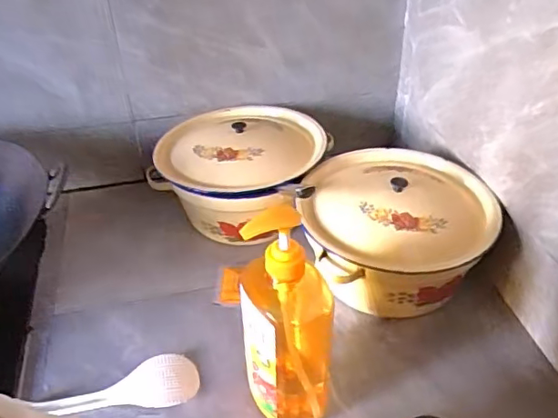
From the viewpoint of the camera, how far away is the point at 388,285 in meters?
0.624

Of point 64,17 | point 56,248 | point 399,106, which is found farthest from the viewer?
point 399,106

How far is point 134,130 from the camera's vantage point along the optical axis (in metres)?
0.849

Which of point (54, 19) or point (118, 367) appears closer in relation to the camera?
point (118, 367)

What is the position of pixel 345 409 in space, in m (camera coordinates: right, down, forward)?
(0.073, 0.222, 0.597)

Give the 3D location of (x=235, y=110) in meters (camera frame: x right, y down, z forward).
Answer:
(-0.069, -0.156, 0.854)

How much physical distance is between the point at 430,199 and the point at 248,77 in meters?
0.351

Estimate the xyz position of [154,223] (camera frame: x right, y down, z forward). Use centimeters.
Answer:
(-19.4, 2.3, 84.3)

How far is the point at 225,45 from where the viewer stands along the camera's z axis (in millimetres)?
799

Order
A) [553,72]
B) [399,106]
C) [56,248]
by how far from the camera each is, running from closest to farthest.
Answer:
[553,72]
[56,248]
[399,106]

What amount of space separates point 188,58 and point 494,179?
1.510 ft

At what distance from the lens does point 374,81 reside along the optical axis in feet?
2.910

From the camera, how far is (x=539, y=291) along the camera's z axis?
0.648 meters

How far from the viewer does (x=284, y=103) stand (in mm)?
879

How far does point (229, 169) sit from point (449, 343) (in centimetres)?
36.3

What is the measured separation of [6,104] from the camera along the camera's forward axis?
76.2 centimetres

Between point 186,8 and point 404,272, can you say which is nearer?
point 404,272

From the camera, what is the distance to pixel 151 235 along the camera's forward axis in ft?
2.701

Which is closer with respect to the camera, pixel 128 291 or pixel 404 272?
pixel 404 272

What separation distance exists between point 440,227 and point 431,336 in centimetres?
15.1

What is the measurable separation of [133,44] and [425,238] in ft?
1.564

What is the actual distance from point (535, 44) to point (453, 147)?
0.682 ft

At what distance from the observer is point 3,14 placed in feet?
2.331
